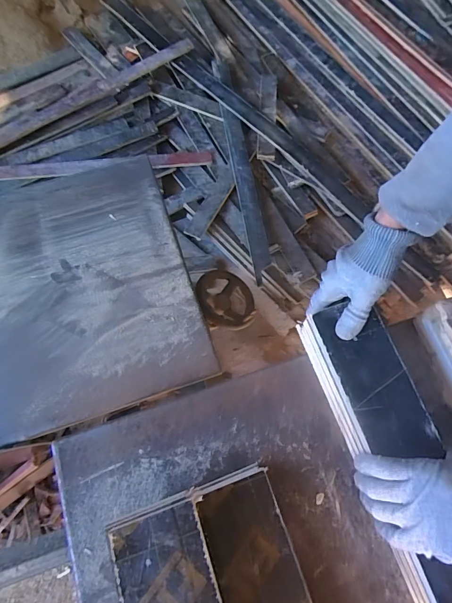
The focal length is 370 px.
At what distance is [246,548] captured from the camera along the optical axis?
38.7 centimetres

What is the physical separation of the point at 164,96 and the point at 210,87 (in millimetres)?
192

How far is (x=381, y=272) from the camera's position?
411 millimetres

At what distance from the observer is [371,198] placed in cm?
136.1

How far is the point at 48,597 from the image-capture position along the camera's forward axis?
0.453 meters

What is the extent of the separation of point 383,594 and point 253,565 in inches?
6.61

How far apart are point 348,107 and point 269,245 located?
86.6cm

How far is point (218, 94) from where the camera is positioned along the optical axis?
4.849 feet

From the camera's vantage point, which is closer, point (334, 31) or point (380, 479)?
point (380, 479)

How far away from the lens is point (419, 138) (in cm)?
155.5

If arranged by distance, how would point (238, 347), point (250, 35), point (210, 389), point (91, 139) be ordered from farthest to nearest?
point (250, 35)
point (91, 139)
point (238, 347)
point (210, 389)

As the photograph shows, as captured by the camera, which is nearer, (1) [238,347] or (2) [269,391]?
(2) [269,391]

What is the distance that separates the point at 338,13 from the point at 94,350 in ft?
7.018

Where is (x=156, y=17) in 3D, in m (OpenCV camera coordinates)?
(-0.333, -1.360, 1.785)

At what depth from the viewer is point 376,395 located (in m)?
0.436

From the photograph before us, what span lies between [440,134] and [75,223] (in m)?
0.495

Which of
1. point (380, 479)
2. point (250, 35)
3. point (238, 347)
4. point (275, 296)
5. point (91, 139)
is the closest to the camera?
point (380, 479)

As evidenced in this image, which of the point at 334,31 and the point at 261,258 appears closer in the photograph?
the point at 261,258

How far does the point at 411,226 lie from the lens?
15.35 inches

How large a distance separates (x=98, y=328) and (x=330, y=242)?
106.6 centimetres

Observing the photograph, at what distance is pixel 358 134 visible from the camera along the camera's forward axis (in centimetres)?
159.9

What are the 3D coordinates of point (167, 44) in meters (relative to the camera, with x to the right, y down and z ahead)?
(-0.246, -1.086, 1.576)

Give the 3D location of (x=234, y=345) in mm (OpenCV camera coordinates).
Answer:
(24, 120, 1024)
